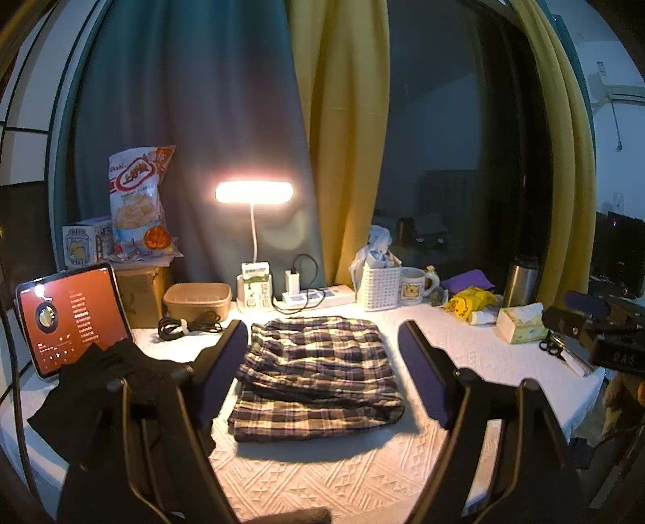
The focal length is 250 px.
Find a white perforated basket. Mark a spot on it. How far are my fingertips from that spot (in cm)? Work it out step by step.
Where the fingertips would meet: at (320, 325), depth ≈ 13.1 cm
White perforated basket: at (377, 293), depth ≈ 60.0 cm
Ahead = object depth - fingertip depth = 60.0 - 13.1 = 46.9 cm
Right of the fingertips ≈ 14.1 cm
Down from the fingertips ≈ 4.7 cm
Straight-line distance = sqrt(ahead^2 + right^2 + down^2) = sqrt(46.9^2 + 14.1^2 + 4.7^2) = 49.2 cm
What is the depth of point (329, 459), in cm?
22.9
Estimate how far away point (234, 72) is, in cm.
42.6
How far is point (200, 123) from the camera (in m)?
0.468
